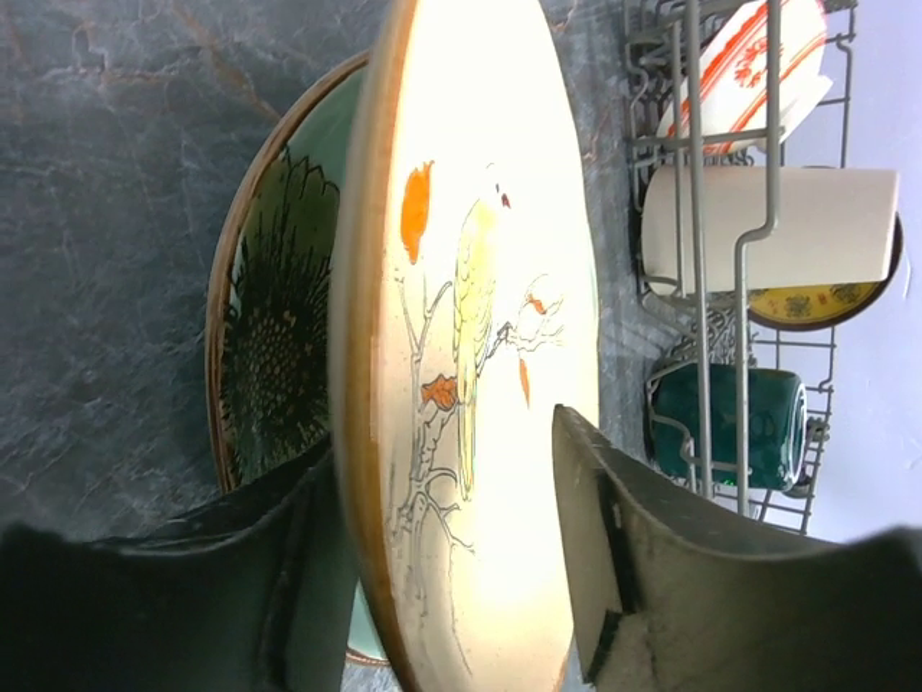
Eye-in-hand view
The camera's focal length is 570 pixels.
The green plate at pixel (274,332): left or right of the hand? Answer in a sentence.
With respect to the fingers, the green plate at pixel (274,332) is located on the left.
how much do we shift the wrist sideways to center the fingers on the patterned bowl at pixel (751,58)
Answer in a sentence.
For the fingers to line up with the patterned bowl at pixel (751,58), the hand should shift 6.0 in to the right.
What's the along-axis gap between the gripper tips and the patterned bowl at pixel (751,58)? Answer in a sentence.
Only counting the approach direction, the patterned bowl at pixel (751,58) is forward of the fingertip plane by 8.9 in.
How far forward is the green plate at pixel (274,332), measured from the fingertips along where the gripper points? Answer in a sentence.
Moving straight along its axis, the tool tip reaches the level of the green plate at pixel (274,332) after 0.4 in.
